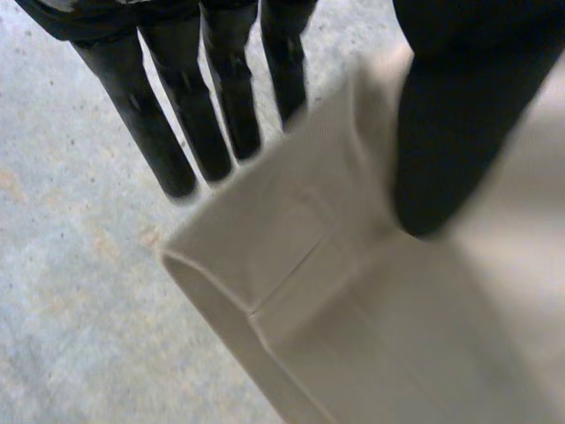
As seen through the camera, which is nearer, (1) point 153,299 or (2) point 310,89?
(1) point 153,299

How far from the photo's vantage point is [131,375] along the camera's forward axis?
44.8cm

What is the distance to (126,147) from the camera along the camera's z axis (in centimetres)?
49.0

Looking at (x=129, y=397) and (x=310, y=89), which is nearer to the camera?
(x=129, y=397)

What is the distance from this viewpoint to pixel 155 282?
469 mm

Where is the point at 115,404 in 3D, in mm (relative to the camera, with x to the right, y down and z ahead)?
(-216, 243, 440)

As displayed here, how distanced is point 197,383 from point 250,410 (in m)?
0.08

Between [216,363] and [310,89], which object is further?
[310,89]

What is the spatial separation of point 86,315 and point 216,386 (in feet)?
0.64

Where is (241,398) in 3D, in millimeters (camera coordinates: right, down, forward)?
(-56, 246, 461)

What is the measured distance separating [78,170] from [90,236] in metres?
0.09

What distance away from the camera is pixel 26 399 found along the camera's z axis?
42.8 cm

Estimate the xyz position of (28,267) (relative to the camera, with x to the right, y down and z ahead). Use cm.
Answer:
(-33.4, 6.8, 45.0)

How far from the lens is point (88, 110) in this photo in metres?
0.49

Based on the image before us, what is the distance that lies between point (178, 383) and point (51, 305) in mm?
195

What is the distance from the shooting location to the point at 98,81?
1.632 ft

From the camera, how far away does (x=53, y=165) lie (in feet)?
1.55

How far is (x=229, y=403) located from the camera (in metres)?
0.46

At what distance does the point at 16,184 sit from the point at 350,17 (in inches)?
22.17

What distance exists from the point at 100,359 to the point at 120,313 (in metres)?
0.06

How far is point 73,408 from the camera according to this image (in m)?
0.43
